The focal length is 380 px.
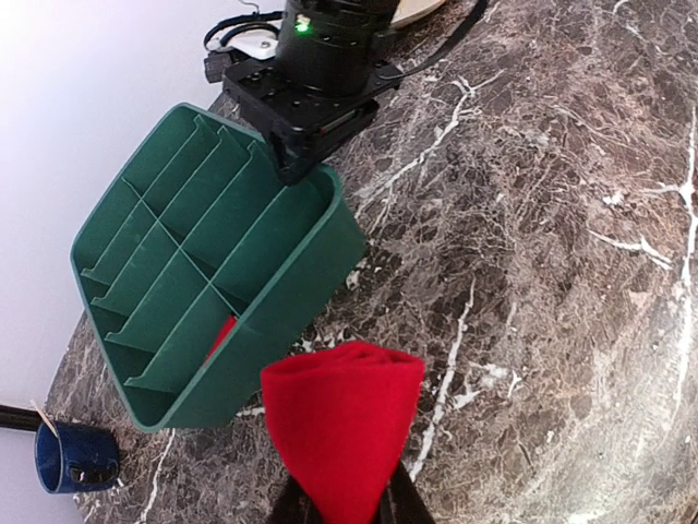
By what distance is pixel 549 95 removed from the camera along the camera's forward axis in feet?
0.931

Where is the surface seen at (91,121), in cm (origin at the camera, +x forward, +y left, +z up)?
(42.3, 35.2, 20.0)

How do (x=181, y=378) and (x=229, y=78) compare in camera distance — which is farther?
(x=181, y=378)

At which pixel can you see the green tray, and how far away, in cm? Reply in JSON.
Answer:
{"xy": [287, 287], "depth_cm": 24.7}

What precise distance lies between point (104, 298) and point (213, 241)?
0.435 feet

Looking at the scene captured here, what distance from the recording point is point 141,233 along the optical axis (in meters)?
0.356

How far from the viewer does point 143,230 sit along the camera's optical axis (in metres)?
0.357

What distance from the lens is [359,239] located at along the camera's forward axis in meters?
0.289

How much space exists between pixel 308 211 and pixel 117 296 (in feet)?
0.688

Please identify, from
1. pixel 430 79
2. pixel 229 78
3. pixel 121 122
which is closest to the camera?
pixel 229 78

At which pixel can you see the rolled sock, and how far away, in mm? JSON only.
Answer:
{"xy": [344, 420], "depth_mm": 68}

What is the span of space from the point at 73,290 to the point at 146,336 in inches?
12.75

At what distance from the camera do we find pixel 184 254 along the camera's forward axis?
1.009 feet

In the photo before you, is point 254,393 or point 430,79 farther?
point 430,79

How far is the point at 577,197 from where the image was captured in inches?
9.69

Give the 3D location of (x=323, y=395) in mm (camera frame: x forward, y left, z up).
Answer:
(69, 3, -26)

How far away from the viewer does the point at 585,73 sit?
273mm

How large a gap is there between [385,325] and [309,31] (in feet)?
0.684

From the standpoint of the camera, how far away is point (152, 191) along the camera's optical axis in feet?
1.156
